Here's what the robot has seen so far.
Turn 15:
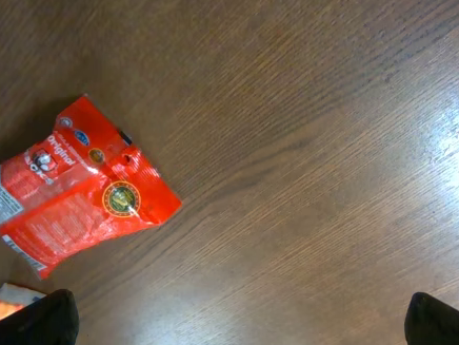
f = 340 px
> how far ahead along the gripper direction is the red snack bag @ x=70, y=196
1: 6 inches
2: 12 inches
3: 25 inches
1
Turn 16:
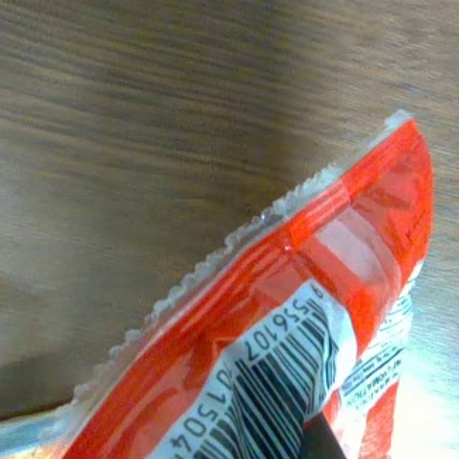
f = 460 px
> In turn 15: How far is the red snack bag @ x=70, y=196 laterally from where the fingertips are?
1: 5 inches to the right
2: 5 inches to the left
2
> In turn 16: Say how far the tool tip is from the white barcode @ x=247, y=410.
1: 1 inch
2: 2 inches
1
